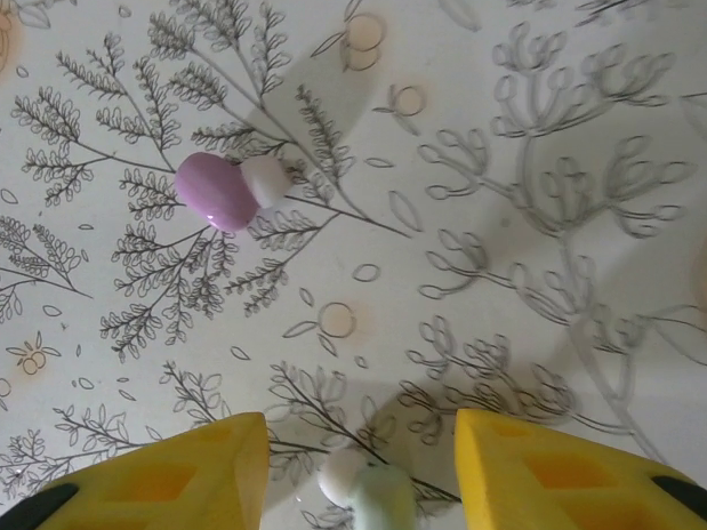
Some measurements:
Need depth of pixel (322, 194) from the camera. In inches, please. About 4.3 in.
Estimate how far from the lens pixel (143, 318) is. In inches, please. Roughly 4.8 in from the viewpoint.
Estimate, in the real 3D scene, the distance from pixel (200, 248) to pixel (30, 176). In inches, please. About 2.4 in apart.
What's the depth of pixel (30, 176) in this frame (inches)? Depth: 5.1 in.
I want to know how far pixel (42, 402) is from pixel (495, 520). In inches, please. It comes to 5.2 in.
What's the camera depth reading for pixel (51, 208) (inches)? 5.1 in, roughly.
Which object has the greater depth, pixel (200, 248) or pixel (495, 520)? It would be pixel (200, 248).
Give me the depth of pixel (42, 402). In inches, please. Roughly 5.2 in.
